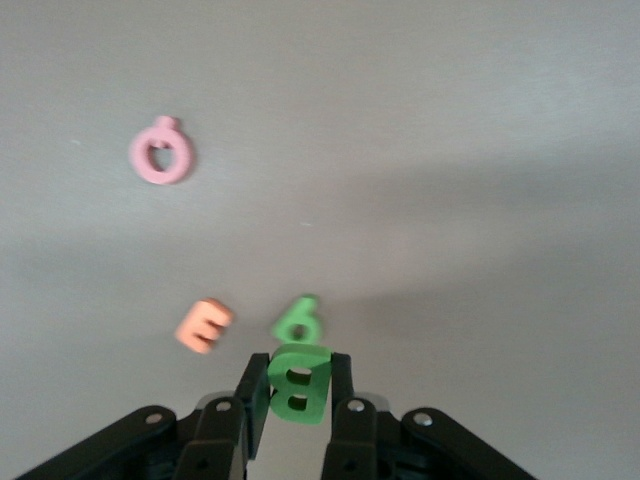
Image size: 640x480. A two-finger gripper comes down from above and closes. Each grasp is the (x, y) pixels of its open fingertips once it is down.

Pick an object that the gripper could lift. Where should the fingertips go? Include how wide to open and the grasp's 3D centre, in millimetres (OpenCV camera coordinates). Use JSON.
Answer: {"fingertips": [[177, 304], [235, 342]], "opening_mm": 43, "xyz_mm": [-74, 50, 245]}

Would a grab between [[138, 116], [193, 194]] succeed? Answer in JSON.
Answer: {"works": true}

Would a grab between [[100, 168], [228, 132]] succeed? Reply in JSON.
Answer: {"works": true}

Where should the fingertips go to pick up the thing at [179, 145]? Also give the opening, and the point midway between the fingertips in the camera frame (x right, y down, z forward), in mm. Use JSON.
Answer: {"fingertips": [[161, 200], [168, 97]], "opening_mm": 60, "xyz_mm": [-93, -56, 227]}

